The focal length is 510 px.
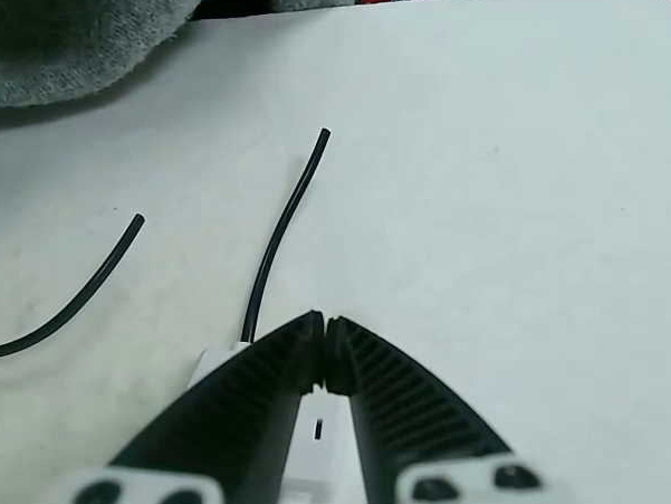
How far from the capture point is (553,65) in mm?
327

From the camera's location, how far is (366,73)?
1.041 ft

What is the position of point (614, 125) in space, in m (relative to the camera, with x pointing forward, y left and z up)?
(0.294, -0.162, 0.073)

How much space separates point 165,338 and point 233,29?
229mm

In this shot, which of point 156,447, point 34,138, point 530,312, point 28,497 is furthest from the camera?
point 34,138

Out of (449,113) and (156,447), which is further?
(449,113)

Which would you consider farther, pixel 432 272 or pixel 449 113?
pixel 449 113

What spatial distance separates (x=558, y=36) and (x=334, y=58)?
157mm

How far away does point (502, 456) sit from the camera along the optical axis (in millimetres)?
81

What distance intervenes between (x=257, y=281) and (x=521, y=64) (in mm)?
230

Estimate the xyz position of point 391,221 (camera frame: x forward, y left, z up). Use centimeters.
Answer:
(25.0, -2.8, 1.5)

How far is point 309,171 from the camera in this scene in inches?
10.18

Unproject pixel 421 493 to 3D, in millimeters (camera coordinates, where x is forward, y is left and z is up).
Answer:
(73, -12, -34)

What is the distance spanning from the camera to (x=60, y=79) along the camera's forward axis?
25.5 centimetres

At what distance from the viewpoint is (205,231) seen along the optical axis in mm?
243

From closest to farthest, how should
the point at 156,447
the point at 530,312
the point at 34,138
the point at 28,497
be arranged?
the point at 156,447, the point at 28,497, the point at 530,312, the point at 34,138

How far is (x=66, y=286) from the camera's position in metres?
0.225

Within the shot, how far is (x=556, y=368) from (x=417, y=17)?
0.858ft

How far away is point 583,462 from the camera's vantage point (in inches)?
7.40

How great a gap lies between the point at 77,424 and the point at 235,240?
3.85 inches

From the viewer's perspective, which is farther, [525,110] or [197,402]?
[525,110]

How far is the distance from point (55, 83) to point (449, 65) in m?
0.227

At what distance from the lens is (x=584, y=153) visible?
281mm
